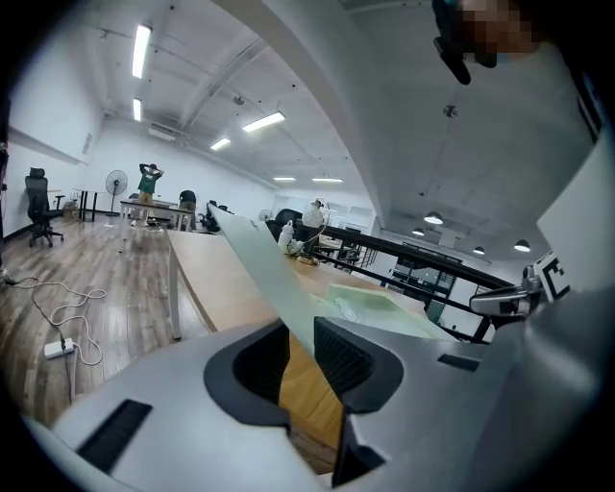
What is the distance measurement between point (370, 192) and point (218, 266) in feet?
11.344

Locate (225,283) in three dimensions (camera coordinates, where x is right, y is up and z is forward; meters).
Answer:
(-0.219, -0.103, 0.358)

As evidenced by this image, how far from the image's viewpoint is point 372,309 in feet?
1.350

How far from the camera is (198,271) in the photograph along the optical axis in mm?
363

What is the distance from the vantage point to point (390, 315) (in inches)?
14.29

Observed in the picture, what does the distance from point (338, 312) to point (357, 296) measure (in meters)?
0.104

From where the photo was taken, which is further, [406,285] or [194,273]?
[406,285]

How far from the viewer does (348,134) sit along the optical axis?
1.432 metres

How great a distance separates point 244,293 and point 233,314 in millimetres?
94

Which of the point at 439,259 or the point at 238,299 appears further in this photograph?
the point at 439,259

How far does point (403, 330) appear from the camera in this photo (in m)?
0.293

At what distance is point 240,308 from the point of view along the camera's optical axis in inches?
10.95

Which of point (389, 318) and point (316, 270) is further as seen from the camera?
point (316, 270)

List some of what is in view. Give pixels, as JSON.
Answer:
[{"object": "cover", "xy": [258, 273]}]

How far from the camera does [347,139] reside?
5.068 ft

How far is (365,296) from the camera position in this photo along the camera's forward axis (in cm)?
42.4

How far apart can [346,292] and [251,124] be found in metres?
3.538

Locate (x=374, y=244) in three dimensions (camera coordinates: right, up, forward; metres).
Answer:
(0.457, 0.010, 0.909)
